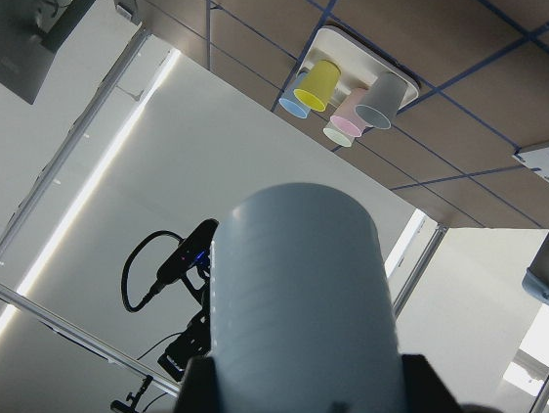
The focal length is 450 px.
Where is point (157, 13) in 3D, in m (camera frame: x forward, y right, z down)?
(1.258, -0.321, -0.531)

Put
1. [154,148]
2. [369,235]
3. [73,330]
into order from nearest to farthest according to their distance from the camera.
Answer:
[369,235], [73,330], [154,148]

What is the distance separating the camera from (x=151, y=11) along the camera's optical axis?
127.2cm

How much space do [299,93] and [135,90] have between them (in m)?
1.851

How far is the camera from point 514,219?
1165 millimetres

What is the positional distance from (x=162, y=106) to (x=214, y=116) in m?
0.297

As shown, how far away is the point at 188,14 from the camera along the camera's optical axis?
1.144 metres

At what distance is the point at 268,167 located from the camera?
8.788 feet

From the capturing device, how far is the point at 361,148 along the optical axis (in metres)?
1.325

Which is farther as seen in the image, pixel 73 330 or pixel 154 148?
pixel 154 148

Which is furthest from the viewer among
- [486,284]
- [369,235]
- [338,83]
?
[486,284]

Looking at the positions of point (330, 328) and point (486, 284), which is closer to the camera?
point (330, 328)

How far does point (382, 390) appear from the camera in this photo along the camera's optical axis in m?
0.123

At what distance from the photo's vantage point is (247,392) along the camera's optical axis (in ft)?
0.407

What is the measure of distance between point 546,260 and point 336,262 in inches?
26.74

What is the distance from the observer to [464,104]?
2.654 feet

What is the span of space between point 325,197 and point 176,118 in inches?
100.93

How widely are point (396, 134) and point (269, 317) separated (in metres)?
1.029

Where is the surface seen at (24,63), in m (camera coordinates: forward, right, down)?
(1.212, -0.665, -0.382)

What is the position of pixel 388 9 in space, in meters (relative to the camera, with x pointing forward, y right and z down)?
(0.688, 0.171, -0.296)

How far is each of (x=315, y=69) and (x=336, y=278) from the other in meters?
0.866

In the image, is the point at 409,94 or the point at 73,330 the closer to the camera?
the point at 409,94

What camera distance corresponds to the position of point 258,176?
2673 millimetres
